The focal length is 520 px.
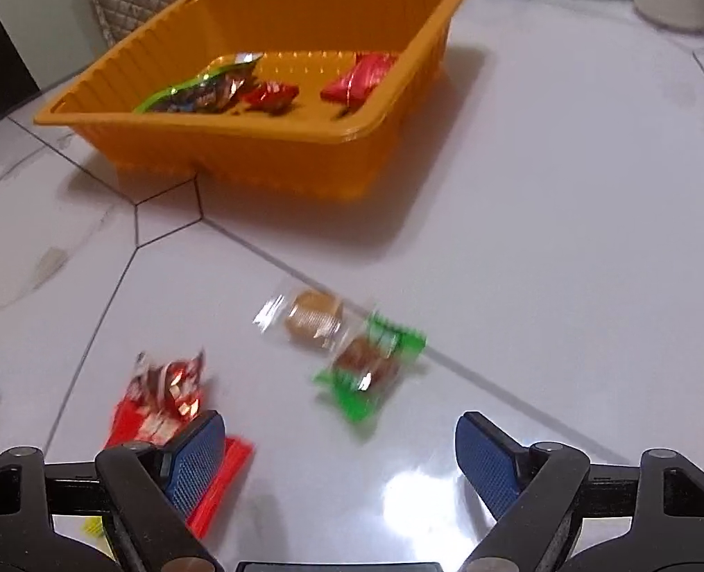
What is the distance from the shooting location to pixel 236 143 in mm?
268

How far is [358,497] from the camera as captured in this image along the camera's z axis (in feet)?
0.602

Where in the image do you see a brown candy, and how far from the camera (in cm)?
(316,311), 22.5 cm

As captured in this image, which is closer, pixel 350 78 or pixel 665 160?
pixel 665 160

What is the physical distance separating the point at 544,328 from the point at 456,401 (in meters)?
0.051

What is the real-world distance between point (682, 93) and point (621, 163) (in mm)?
107

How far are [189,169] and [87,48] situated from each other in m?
1.226

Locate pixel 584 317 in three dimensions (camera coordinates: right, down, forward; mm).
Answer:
(101, 13, 210)

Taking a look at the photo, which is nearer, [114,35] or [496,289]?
[496,289]

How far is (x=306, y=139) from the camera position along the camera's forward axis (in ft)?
0.712

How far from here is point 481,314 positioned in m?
0.222

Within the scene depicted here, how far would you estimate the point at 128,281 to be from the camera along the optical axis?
28.2 centimetres

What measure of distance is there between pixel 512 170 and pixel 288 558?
0.224 metres

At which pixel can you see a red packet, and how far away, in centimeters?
(163, 394), 21.0 centimeters

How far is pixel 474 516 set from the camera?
0.558 ft

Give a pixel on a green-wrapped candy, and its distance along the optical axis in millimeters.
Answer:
(364, 365), 200 millimeters

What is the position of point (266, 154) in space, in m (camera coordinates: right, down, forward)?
(-0.045, -0.070, 0.268)

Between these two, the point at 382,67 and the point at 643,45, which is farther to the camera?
the point at 643,45

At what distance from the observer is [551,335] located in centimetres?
20.8

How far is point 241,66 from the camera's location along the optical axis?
35.7cm
